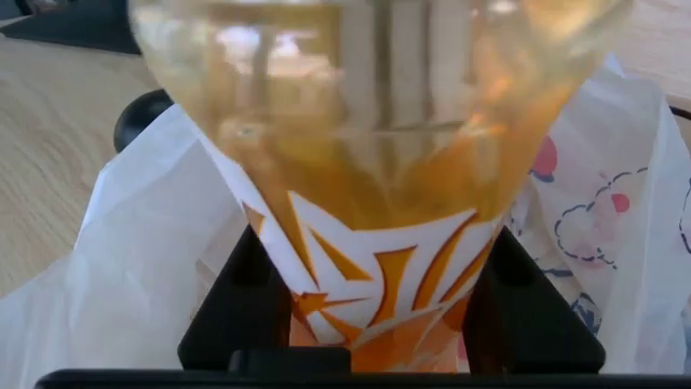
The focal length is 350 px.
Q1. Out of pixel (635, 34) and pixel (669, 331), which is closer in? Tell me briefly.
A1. Pretty sure it's pixel (669, 331).

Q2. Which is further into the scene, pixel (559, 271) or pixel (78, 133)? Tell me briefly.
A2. Pixel (78, 133) lies farther out.

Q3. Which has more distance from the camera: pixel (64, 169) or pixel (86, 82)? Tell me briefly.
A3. That's pixel (86, 82).

